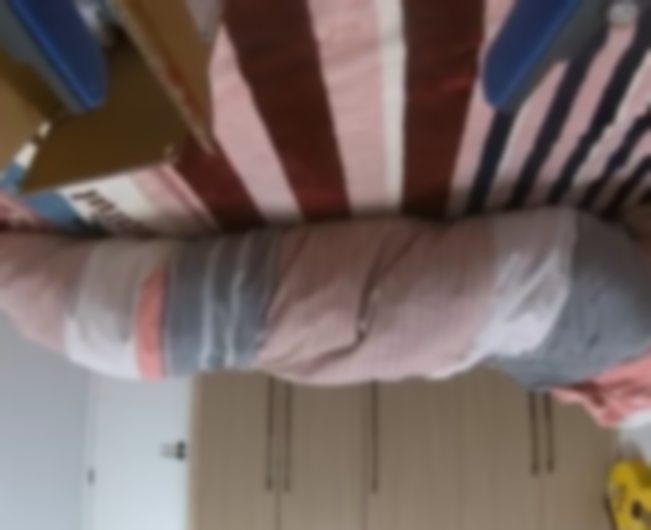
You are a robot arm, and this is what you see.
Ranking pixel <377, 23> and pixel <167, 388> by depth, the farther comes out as pixel <167, 388>.
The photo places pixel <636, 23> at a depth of 32 cm.
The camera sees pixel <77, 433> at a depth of 258 cm.
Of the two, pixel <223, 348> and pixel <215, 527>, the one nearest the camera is pixel <223, 348>.
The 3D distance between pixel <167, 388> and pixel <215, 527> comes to 109 cm.
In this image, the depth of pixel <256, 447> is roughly 205 cm.
